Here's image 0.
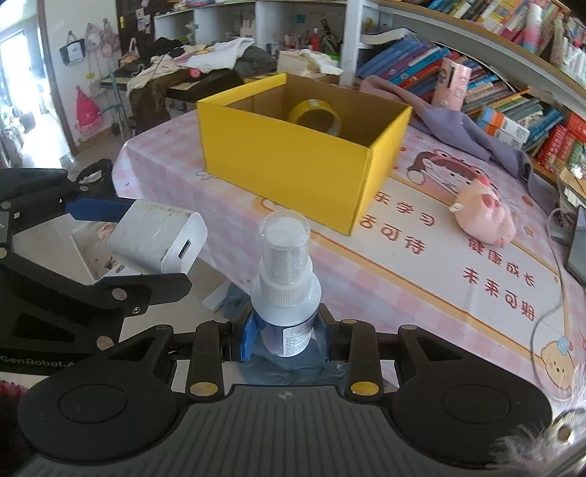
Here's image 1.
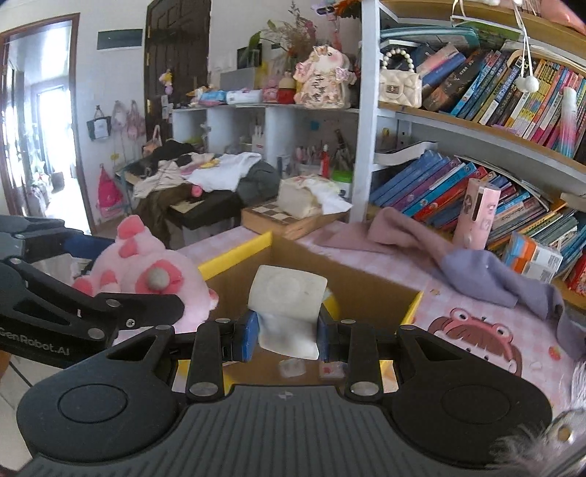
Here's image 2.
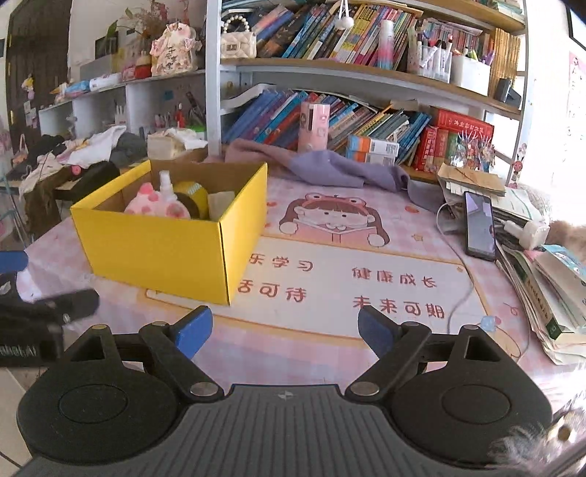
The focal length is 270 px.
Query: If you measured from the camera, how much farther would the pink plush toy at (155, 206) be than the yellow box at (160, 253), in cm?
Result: The pink plush toy at (155, 206) sits 6.4 cm further back.
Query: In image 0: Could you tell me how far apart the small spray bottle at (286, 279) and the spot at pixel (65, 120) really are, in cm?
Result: 280.6 cm or so.
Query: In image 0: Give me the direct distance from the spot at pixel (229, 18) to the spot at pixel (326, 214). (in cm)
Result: Roughly 134.1 cm.
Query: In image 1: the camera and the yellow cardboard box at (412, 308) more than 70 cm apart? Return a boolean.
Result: false
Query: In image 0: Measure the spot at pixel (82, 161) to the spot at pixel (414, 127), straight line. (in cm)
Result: I get 248.9 cm.
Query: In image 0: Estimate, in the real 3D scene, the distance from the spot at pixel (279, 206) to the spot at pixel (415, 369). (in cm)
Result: Around 30.7 cm, point to point.
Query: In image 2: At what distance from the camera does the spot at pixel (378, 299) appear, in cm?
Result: The depth is 35.1 cm.
